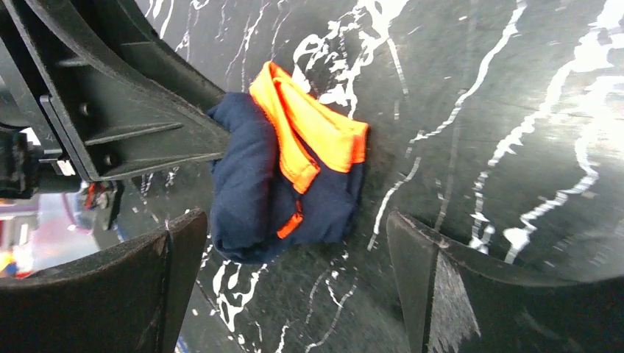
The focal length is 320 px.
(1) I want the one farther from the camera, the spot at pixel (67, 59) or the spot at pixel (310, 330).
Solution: The spot at pixel (310, 330) is the more distant one.
